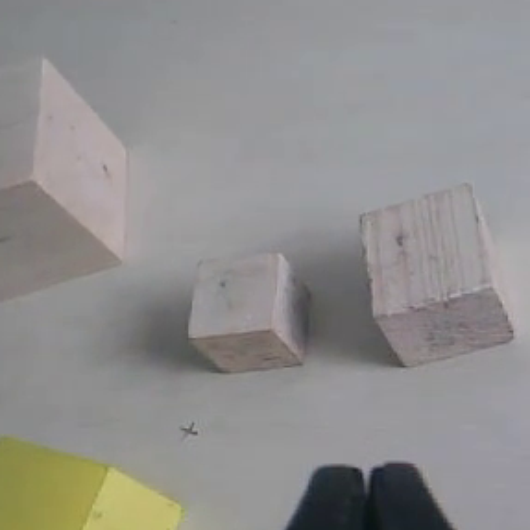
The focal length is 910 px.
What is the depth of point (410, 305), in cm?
34.9
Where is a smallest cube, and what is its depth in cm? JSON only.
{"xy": [250, 314], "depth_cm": 38.4}
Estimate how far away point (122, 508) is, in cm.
35.6
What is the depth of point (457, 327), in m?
0.365
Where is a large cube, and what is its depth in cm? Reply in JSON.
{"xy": [12, 176], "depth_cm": 41.4}
